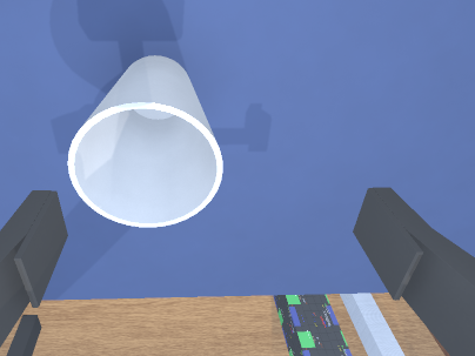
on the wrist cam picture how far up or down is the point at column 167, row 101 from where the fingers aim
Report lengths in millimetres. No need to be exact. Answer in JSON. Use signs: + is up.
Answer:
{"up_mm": 24}
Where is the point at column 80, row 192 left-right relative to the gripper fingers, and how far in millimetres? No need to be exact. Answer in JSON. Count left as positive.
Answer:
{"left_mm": 63}
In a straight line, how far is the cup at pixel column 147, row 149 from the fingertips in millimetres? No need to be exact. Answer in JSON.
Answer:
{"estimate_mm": 118}
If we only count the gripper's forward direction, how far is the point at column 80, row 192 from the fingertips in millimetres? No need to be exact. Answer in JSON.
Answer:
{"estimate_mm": 42}
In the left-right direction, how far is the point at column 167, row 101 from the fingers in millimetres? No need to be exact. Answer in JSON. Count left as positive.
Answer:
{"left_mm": 18}
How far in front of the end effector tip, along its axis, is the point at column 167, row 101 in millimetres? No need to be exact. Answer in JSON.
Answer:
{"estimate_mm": 47}
